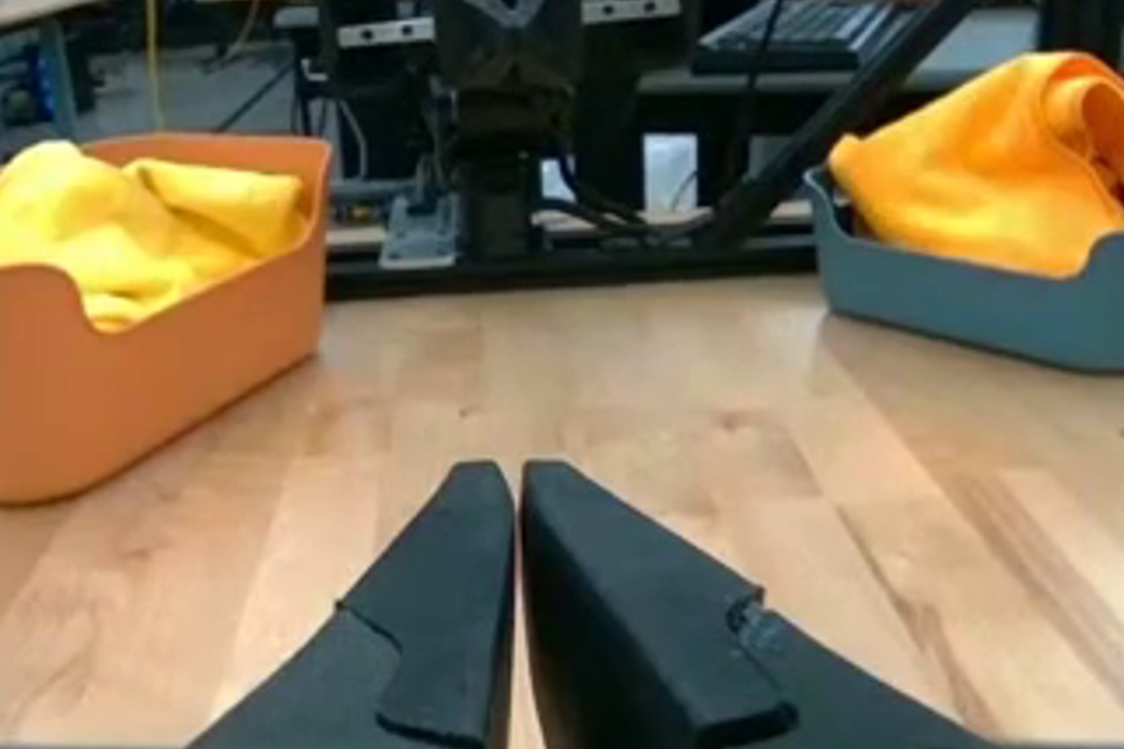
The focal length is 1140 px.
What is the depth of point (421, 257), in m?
0.777
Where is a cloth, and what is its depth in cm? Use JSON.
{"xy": [159, 225], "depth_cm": 64.0}
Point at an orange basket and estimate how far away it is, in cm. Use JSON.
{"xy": [1, 400], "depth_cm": 49.3}
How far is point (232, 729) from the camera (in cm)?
6.1
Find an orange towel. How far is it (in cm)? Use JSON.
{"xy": [1020, 169], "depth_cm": 59.5}
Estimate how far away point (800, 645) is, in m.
0.070
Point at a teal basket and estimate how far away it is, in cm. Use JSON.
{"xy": [1097, 323], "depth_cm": 54.5}
